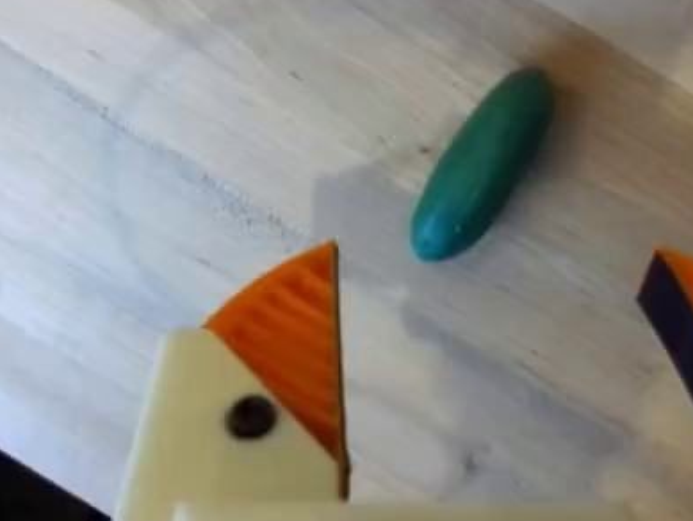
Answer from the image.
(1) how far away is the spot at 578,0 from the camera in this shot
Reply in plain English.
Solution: 280 mm or so.
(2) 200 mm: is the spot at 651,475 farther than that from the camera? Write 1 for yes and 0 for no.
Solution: 1
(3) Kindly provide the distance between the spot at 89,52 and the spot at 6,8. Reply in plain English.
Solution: The distance is about 51 mm.
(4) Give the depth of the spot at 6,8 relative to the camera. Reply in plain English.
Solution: Estimated at 329 mm.
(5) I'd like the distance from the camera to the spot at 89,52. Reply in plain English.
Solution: The spot at 89,52 sits about 324 mm away.
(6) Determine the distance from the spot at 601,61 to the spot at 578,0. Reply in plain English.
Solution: Around 27 mm, point to point.
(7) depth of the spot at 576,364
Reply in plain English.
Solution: The camera is 301 mm from the spot at 576,364.
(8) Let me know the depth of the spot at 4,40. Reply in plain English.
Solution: It's about 332 mm away.
